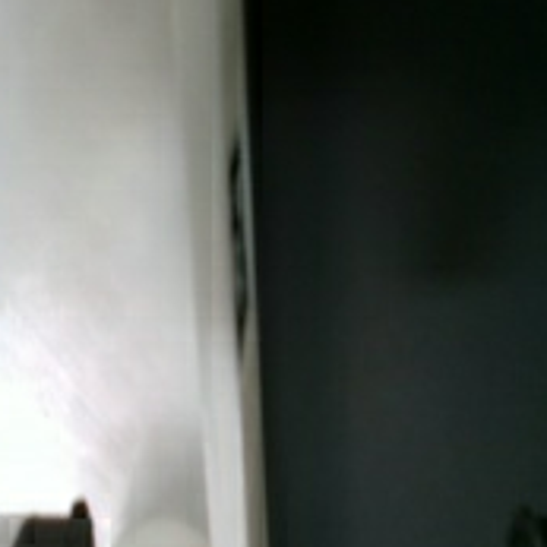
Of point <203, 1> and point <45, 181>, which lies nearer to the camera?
Point <203, 1>

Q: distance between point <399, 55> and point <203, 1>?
1.8 in

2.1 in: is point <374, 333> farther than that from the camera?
Yes

